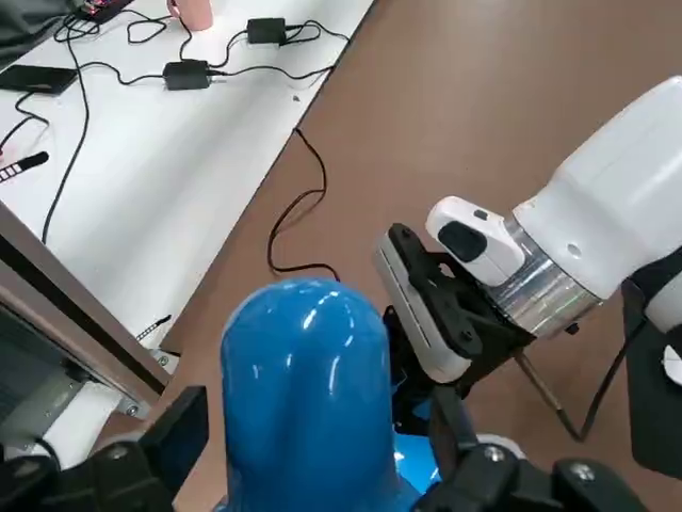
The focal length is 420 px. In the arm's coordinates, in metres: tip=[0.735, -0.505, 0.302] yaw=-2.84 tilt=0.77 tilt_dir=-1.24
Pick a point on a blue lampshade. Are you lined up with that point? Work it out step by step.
Blue lampshade: at (307, 395)
Where the gripper would land if lowered vertically: (321, 395)
Error right in the image ≈ 0.000 m
Error up in the image ≈ -0.013 m
Image right, in the arm's axes = (cos(yaw), sin(yaw)) = (cos(-2.84), sin(-2.84)) = (-0.955, -0.297)
Image up, in the arm's axes = (-sin(yaw), cos(yaw)) = (0.297, -0.955)
Move = error right × image right + error up × image up = 0.000 × (-0.955, -0.297) + (-0.013) × (0.297, -0.955) = (-0.004, 0.012) m
Goal = tip + move = (0.735, -0.505) + (-0.004, 0.012) = (0.731, -0.493) m
Distance to move = √((-0.004)² + 0.012²) = 0.013 m
Lined up (within 0.02 m)? 0.013 < 0.02, so yes
